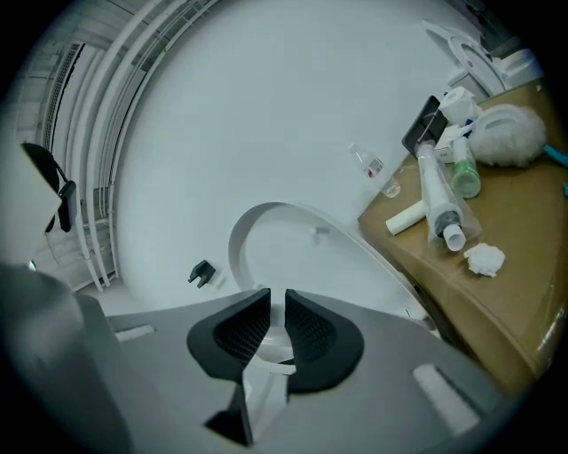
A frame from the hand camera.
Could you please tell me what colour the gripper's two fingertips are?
The gripper's two fingertips are black.
Distance of the surface at [318, 286] from the lens? Round it.
~0.33m.
Which is nearer to the camera, would you say: the spot at [253, 217] or the surface at [222, 222]?
The spot at [253, 217].
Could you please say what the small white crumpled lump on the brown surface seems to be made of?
It seems to be made of crumpled tissue or paper.
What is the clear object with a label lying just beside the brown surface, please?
It is a clear plastic bottle.
